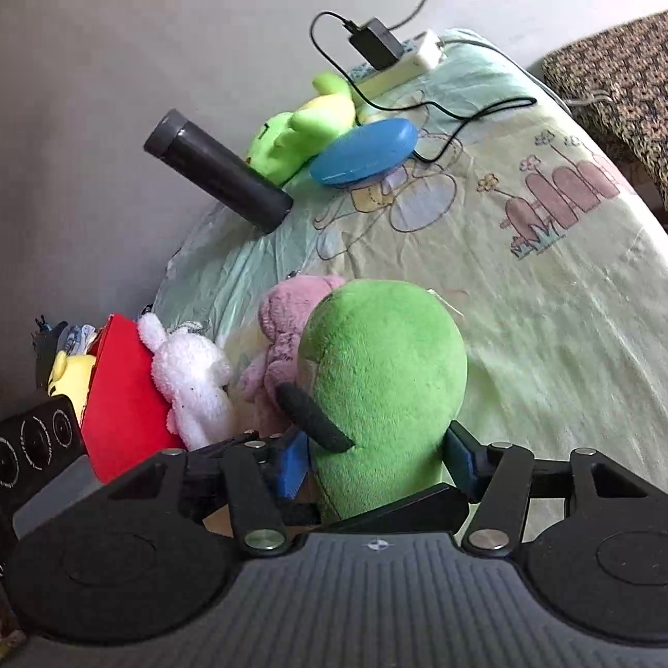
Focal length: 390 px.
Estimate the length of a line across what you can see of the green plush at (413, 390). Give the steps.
Actual span ≈ 5.1 cm
Endpoints: (317, 406), (466, 382)
Span in the image = sqrt((466 - 317)^2 + (406 - 382)^2) = 151 px
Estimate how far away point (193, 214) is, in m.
0.709
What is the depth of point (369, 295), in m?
0.125
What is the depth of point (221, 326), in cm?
42.9
